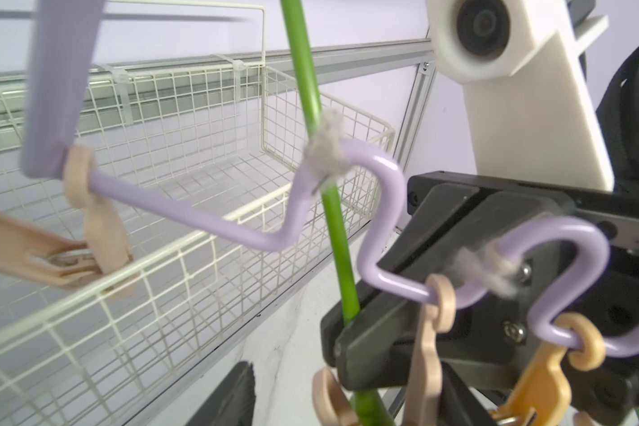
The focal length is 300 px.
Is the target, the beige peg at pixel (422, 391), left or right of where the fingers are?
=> right
